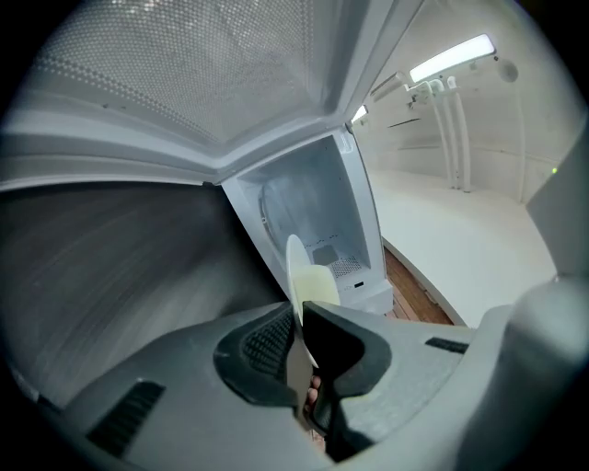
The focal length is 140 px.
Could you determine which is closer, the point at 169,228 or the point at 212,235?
the point at 169,228

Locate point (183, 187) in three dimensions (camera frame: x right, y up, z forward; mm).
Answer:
(-153, 63, 155)

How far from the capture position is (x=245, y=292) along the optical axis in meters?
0.211

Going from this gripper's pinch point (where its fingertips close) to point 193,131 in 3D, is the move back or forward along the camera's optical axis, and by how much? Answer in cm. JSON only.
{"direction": "back", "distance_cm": 1.9}

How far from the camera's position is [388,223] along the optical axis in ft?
4.101

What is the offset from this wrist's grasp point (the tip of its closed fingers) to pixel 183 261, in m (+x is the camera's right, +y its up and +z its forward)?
(-0.131, 0.022, 0.017)

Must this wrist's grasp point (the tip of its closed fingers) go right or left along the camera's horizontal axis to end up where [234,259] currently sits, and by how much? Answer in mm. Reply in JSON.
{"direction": "left", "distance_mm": 110}

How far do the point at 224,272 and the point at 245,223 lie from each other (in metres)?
0.100

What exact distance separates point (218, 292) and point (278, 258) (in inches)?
5.54

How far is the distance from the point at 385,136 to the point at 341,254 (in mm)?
3613

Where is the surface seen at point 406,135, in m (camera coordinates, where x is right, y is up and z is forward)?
(2.098, 1.858, 1.905)

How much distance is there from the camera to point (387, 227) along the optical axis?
1.204 m

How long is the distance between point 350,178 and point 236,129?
18.3 cm

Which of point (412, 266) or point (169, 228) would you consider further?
point (412, 266)

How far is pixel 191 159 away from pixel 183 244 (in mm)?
95

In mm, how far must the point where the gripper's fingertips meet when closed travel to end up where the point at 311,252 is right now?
362

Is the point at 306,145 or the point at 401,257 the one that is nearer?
the point at 306,145

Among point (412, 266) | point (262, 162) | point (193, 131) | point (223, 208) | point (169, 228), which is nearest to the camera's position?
point (193, 131)

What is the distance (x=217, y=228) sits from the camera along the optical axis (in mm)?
205

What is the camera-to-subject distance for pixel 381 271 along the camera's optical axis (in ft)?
0.948

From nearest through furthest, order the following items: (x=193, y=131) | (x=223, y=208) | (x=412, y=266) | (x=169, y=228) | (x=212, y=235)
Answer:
1. (x=193, y=131)
2. (x=169, y=228)
3. (x=212, y=235)
4. (x=223, y=208)
5. (x=412, y=266)

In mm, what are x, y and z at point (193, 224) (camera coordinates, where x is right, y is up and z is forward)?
(-133, 11, 158)

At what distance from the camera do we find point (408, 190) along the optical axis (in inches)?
63.84

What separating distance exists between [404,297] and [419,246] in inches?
15.87

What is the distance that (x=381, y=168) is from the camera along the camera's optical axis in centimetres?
314.7

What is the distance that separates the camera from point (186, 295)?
0.373 ft

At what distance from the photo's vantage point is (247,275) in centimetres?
23.6
